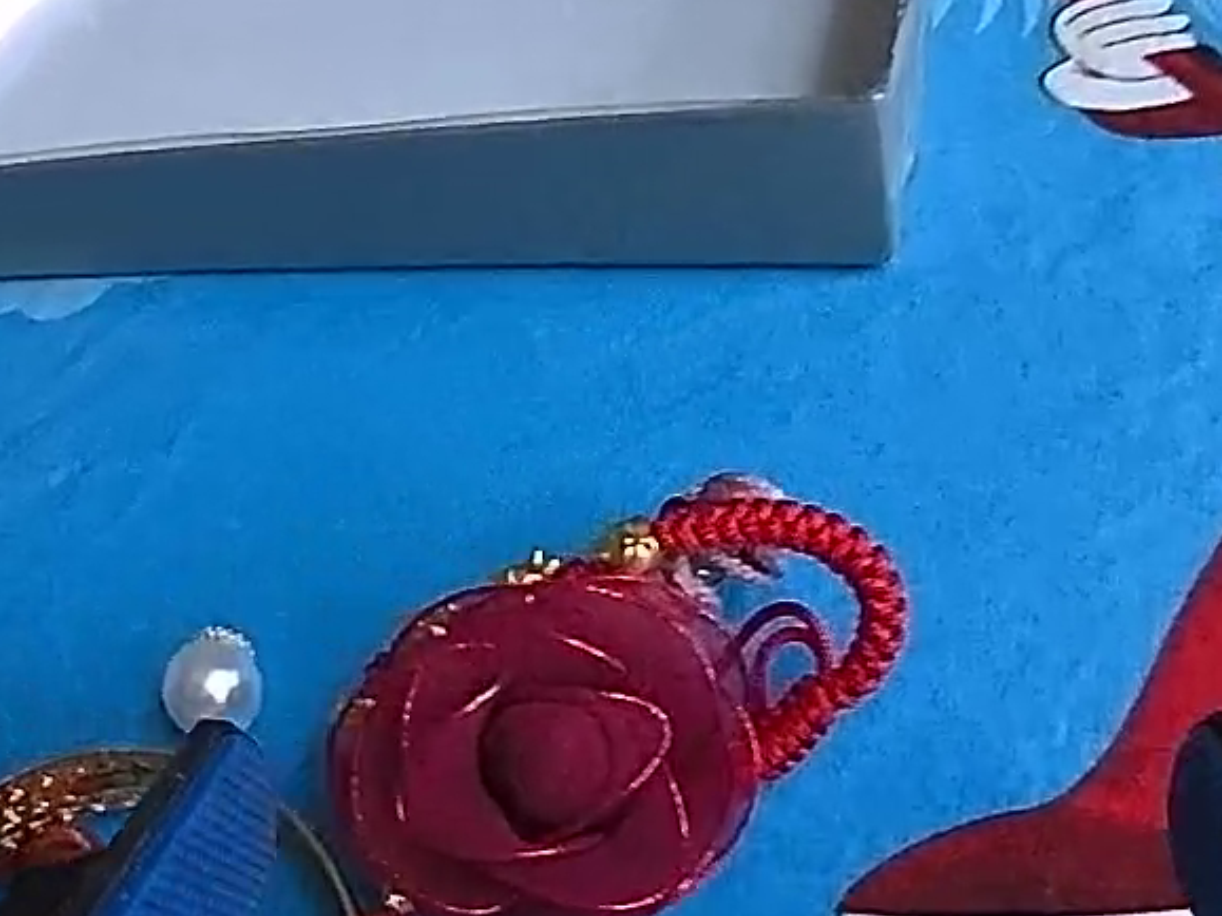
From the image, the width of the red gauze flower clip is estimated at 3.9 centimetres.
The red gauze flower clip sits 13.0 centimetres from the camera.
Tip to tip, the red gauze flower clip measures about 6.9 centimetres.
